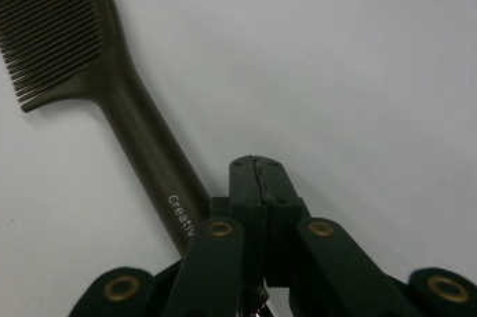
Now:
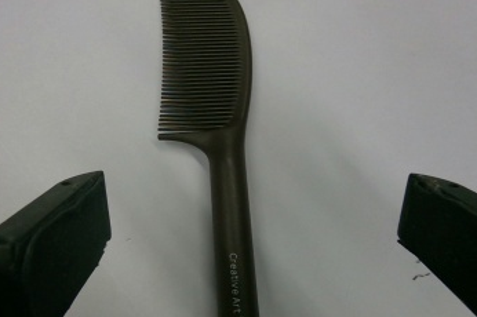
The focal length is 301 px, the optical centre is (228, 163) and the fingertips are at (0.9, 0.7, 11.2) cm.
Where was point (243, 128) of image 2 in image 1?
[123, 48]
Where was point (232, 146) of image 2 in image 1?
[117, 71]
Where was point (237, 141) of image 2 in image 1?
[121, 61]
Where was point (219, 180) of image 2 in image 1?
[118, 117]
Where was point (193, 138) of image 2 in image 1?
[66, 89]
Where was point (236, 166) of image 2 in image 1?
[130, 91]
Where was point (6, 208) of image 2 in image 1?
out of view
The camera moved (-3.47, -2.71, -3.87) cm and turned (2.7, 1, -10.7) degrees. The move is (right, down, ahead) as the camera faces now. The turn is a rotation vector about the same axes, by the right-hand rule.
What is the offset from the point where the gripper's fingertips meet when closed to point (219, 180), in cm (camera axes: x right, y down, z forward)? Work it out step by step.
Match in image 1: (118, 117)
Lens distortion: small
With the camera's turn undone = (118, 117) rotated by (-2.7, -1, 10.7) degrees = (122, 111)
Parallax in x = 122 - 219 = -97 px
Pixels from centre = 122 - 228 = -106 px
Depth = (focal length · move right - pixels from centre · move ahead) / parallax = (301 · (-3.47) - (-106) · (-3.87)) / (-97) = (-1044.47 - 410.22) / (-97) = -1454.69 / (-97) = 15.0 cm
Right of the camera = (x - centre x) · depth / focal length = (219 - 228) · 15.0 / 301 = -0.4 cm
Down from the camera = (y - centre y) · depth / focal length = (180 - 163) · 15.0 / 301 = 0.8 cm
Offset = (right, down, depth) - fingertips = (-0.4, 0.8, 15.0) - (0.9, 0.7, 11.2) = (-1.3, 0.1, 3.8) cm
Between the fingers? no
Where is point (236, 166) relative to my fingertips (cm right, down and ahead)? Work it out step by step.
Match in image 1: (130, 91)
Lens distortion: small
With the camera's turn undone = (130, 91) rotated by (-2.7, -1, 10.7) degrees = (139, 88)
Parallax in x = 139 - 236 = -97 px
Pixels from centre = 139 - 228 = -89 px
Depth = (focal length · move right - pixels from centre · move ahead) / parallax = (301 · (-3.47) - (-89) · (-3.87)) / (-97) = (-1044.47 - 344.43) / (-97) = -1388.9 / (-97) = 14.3 cm
Right of the camera = (x - centre x) · depth / focal length = (236 - 228) · 14.3 / 301 = 0.4 cm
Down from the camera = (y - centre y) · depth / focal length = (166 - 163) · 14.3 / 301 = 0.1 cm
Offset = (right, down, depth) - fingertips = (0.4, 0.1, 14.3) - (0.9, 0.7, 11.2) = (-0.5, -0.6, 3.1) cm
Between the fingers? no
